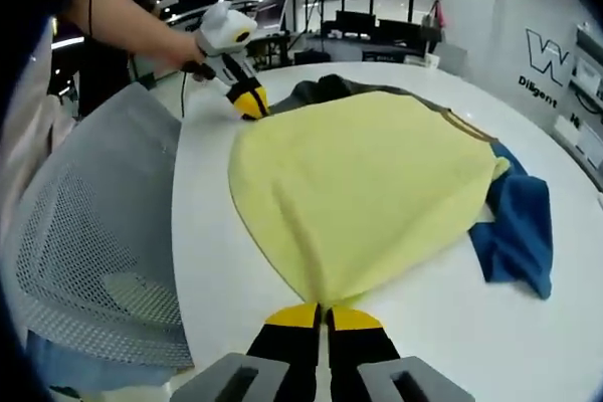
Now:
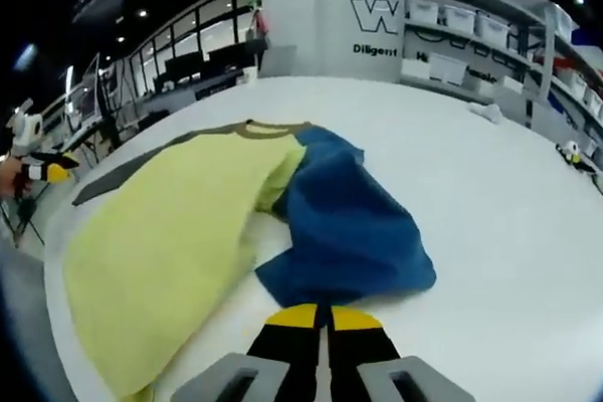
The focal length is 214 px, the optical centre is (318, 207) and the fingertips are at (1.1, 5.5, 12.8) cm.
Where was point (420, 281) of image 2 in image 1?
[544, 292]
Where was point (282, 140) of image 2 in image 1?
[483, 143]
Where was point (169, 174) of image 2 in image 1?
[374, 118]
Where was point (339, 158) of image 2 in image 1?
[538, 182]
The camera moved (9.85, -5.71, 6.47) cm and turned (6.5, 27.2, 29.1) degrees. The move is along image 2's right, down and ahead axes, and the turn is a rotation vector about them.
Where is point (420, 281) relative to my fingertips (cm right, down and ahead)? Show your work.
Same point in image 1: (544, 292)
Lens distortion: too large to triangulate
Estimated depth ≈ 13.3 cm
Right of the camera ≈ 7.2 cm
Down from the camera ≈ 5.2 cm
Offset = (right, down, depth) − fingertips = (7.2, 5.2, 13.3) − (1.1, 5.5, 12.8) = (6.1, -0.3, 0.5) cm
If I closed now, would that point be between the fingertips? no
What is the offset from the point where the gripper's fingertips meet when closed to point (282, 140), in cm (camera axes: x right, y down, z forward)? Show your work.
Same point in image 1: (483, 143)
Lens distortion: too large to triangulate
Estimated depth ≈ 30.4 cm
Right of the camera ≈ -5.3 cm
Down from the camera ≈ -10.0 cm
Offset = (right, down, depth) − fingertips = (-5.3, -10.0, 30.4) − (1.1, 5.5, 12.8) = (-6.4, -15.5, 17.6) cm
If I closed now, would that point be between the fingertips? no
